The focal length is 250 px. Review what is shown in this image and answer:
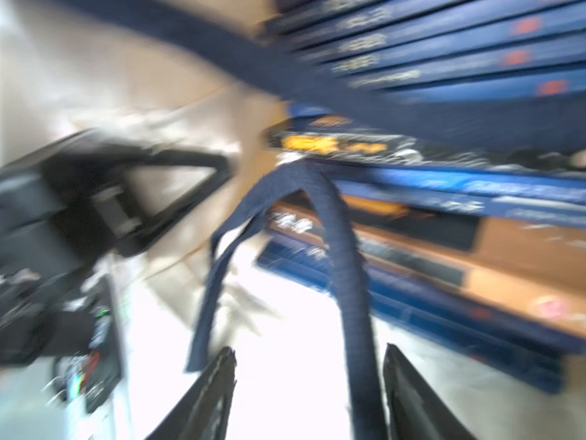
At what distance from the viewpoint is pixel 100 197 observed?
0.444 ft

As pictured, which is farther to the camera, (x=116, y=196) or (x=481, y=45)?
(x=116, y=196)

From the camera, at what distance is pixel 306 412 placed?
0.625 ft

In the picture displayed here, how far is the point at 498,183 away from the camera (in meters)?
0.10

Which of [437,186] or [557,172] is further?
[437,186]

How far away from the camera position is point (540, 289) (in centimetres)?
8.7

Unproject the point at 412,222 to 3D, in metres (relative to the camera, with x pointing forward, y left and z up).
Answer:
(0.128, -0.065, -0.001)

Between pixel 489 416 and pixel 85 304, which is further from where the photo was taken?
pixel 85 304

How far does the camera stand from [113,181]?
0.14 m

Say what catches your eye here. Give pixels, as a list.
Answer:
- navy handle [342, 248]

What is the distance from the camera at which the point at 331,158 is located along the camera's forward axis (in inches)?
6.00

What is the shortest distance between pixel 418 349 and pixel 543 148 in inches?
5.15

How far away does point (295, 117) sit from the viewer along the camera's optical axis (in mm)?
173

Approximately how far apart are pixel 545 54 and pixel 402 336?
16.2 centimetres

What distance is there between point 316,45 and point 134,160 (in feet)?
0.42

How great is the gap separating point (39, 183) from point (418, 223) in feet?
0.57

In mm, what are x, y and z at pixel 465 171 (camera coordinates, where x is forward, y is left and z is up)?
(110, -81, 21)

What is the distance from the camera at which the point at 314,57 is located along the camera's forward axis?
163 millimetres
